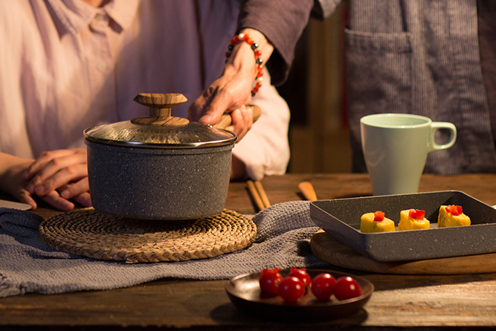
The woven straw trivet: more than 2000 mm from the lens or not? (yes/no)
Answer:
no
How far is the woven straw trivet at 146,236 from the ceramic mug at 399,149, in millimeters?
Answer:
Looks like 371 mm.
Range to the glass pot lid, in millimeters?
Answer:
The glass pot lid sits about 892 mm away.
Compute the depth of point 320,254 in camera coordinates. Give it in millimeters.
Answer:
Roughly 866 mm.
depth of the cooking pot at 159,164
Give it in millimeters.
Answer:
Approximately 863 mm.
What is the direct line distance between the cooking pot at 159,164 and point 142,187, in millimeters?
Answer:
Just about 33 mm.
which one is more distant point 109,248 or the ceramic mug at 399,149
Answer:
The ceramic mug at 399,149 is the more distant one.
